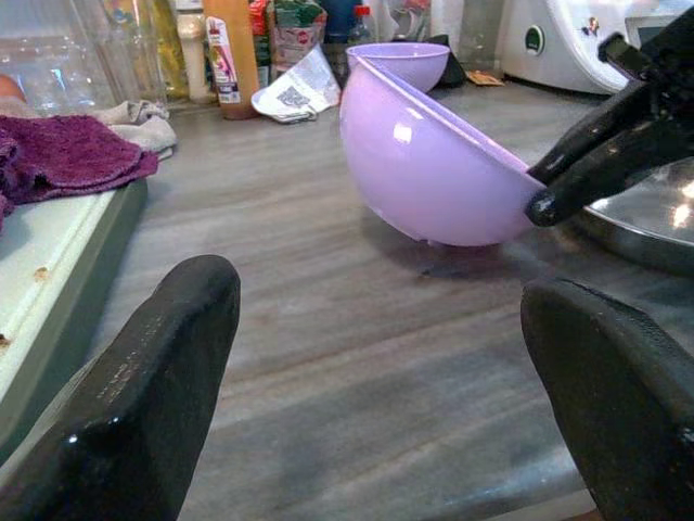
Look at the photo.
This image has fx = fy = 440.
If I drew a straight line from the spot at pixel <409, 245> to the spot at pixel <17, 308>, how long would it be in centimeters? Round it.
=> 20 centimeters
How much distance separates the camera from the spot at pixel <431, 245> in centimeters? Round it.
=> 27 centimeters
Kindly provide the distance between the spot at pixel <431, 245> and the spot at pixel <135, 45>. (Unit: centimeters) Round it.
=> 47 centimeters
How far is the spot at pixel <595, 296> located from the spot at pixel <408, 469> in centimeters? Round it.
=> 10 centimeters
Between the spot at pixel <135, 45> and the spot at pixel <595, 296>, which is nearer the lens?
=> The spot at pixel <595, 296>
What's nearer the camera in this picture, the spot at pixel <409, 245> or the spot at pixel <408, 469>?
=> The spot at pixel <408, 469>
